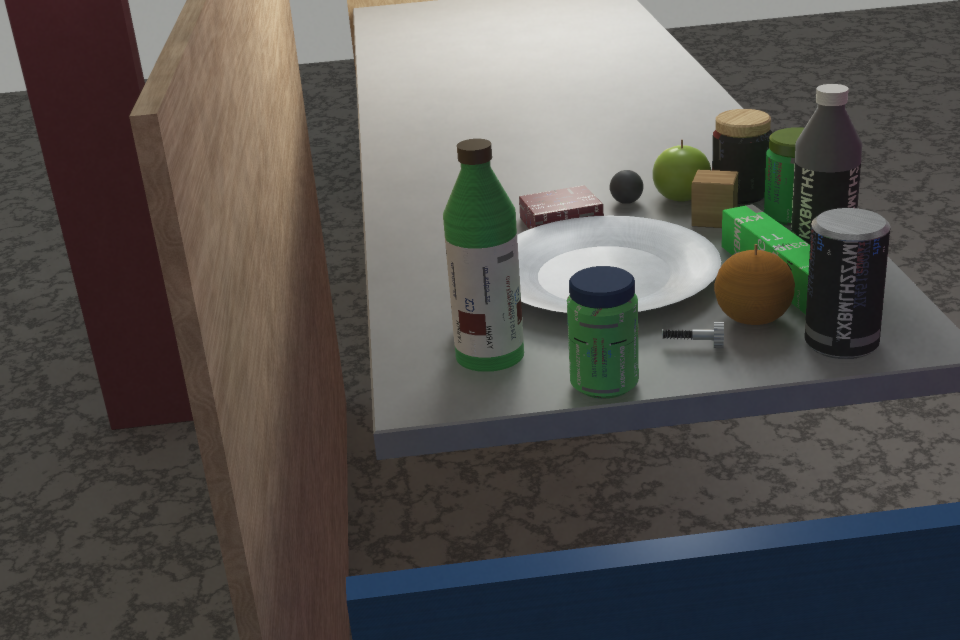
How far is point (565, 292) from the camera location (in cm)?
123.9

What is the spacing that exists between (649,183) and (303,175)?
0.97 metres

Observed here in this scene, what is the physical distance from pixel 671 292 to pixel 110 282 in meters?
1.78

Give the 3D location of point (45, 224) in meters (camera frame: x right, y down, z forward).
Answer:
(-1.439, -0.316, 4.032)

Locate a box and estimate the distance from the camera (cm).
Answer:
(559, 206), 137.7 cm

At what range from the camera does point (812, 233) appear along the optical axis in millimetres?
1064

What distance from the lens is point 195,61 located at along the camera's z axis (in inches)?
43.20

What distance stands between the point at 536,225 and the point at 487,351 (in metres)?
0.30

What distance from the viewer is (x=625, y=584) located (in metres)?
0.67

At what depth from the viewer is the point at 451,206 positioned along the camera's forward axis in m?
1.06

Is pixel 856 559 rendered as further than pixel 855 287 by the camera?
No

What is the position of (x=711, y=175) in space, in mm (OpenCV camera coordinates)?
(259, -162, 1361)

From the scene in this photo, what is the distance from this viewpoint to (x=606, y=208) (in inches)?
56.54

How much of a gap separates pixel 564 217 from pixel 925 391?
1.492 ft

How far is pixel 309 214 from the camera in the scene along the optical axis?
7.673ft

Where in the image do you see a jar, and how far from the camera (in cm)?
(603, 331), 102.2 cm

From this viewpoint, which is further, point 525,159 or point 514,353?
point 525,159

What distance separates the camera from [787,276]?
3.701 ft
